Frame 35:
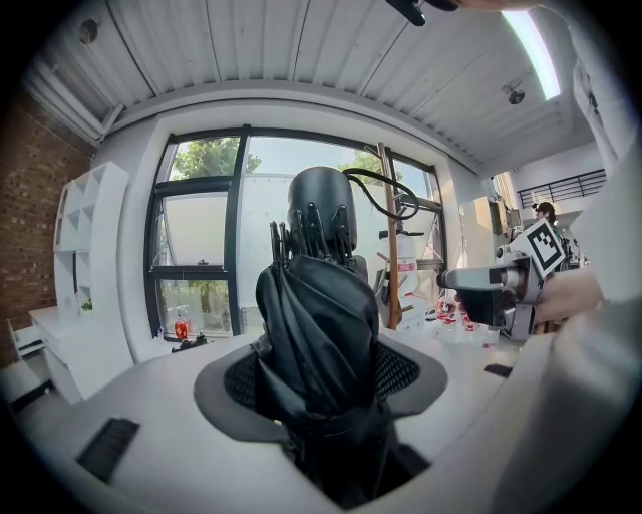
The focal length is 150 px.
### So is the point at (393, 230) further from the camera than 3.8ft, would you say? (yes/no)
no

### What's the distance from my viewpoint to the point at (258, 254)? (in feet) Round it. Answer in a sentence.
Measured from the camera, the point at (258, 254) is 4ft away.

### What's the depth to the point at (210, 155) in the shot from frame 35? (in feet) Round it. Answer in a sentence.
The point at (210, 155) in the shot from frame 35 lies at roughly 4ft from the camera.

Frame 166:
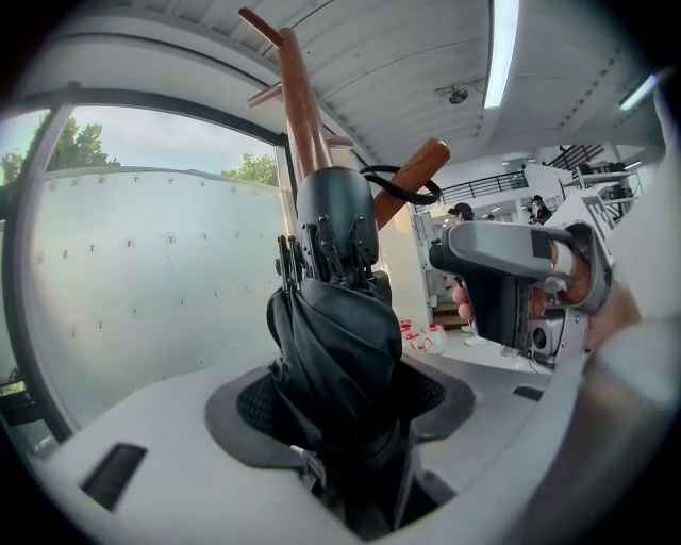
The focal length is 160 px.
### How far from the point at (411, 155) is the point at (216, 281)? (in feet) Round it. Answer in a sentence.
Measured point to point, the point at (216, 281) and the point at (411, 155) are 11ft apart.

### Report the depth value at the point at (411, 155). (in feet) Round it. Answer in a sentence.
The camera's distance to the point at (411, 155) comes out to 8ft.

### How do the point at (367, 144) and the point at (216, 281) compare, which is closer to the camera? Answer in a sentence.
Of the point at (216, 281) and the point at (367, 144), the one nearer the lens is the point at (216, 281).

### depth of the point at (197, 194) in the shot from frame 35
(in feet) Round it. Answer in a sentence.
The depth at the point at (197, 194) in the shot from frame 35 is 4ft.

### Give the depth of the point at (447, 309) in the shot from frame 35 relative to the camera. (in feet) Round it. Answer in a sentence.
Along the camera's viewing axis, the point at (447, 309) in the shot from frame 35 is 5ft out.

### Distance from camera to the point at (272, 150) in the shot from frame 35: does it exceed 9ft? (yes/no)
no

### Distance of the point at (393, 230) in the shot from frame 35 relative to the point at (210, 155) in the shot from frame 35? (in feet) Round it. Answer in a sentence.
A string stretched from the point at (210, 155) in the shot from frame 35 to the point at (393, 230) in the shot from frame 35 would measure 6ft.

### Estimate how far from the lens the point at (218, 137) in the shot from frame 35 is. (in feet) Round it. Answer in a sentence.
The estimated depth of the point at (218, 137) in the shot from frame 35 from the camera is 4ft.

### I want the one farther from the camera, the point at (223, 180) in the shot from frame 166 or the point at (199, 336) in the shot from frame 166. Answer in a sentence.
Between the point at (223, 180) in the shot from frame 166 and the point at (199, 336) in the shot from frame 166, the greater distance from the camera belongs to the point at (223, 180) in the shot from frame 166.

